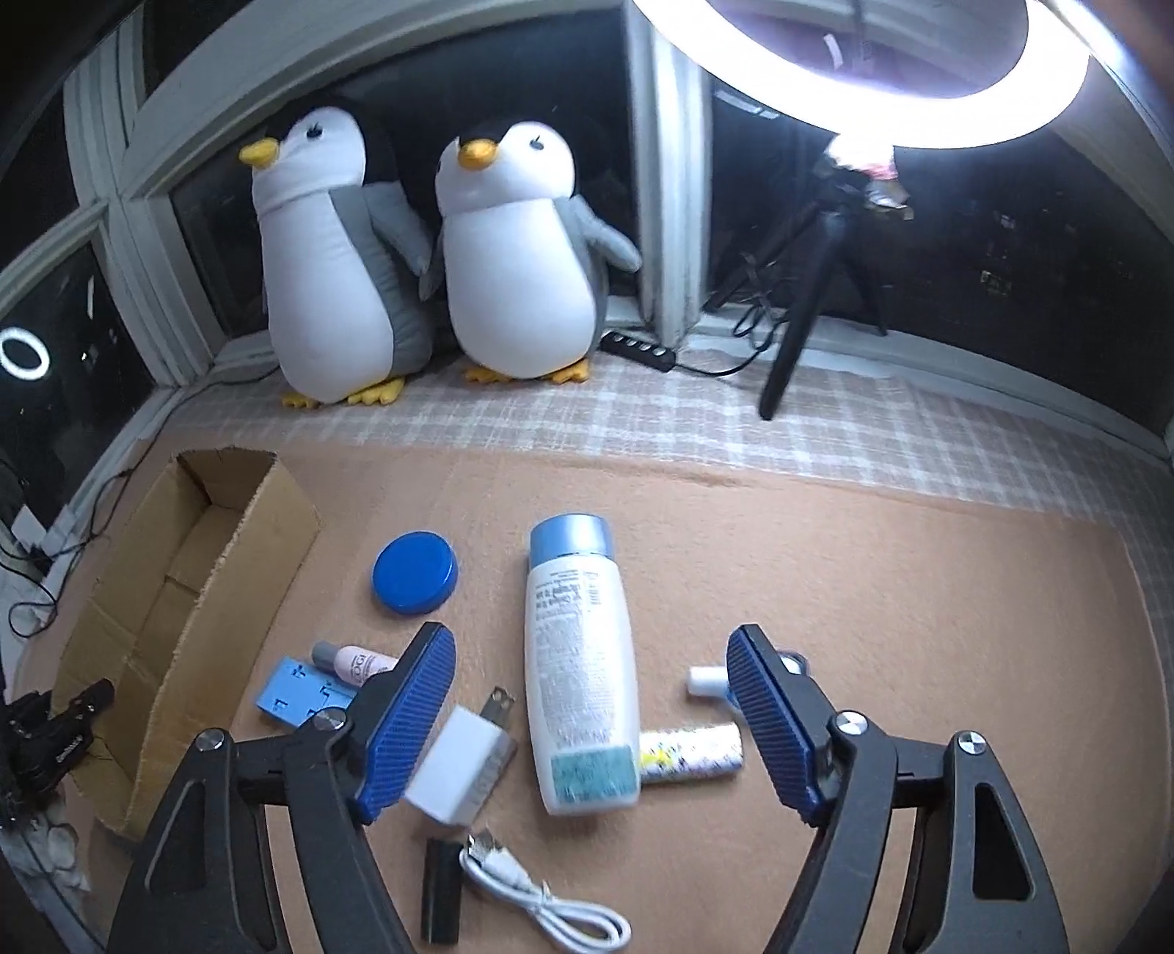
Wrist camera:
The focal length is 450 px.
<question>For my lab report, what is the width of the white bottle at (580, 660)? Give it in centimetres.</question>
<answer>4.6 centimetres</answer>
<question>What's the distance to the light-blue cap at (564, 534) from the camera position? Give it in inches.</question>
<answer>8.9 inches</answer>
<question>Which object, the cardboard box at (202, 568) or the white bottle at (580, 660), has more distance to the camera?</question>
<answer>the cardboard box</answer>
